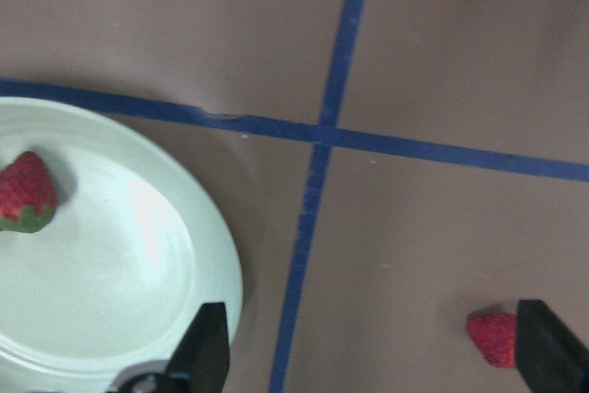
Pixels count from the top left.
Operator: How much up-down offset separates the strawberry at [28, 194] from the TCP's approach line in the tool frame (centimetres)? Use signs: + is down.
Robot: -2.6
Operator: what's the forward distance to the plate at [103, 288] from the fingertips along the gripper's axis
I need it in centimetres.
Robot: 8.7
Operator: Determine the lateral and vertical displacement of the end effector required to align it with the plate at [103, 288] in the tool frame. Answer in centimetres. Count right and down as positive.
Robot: [-13.6, 3.0]
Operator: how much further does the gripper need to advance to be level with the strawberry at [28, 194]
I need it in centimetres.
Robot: 6.5
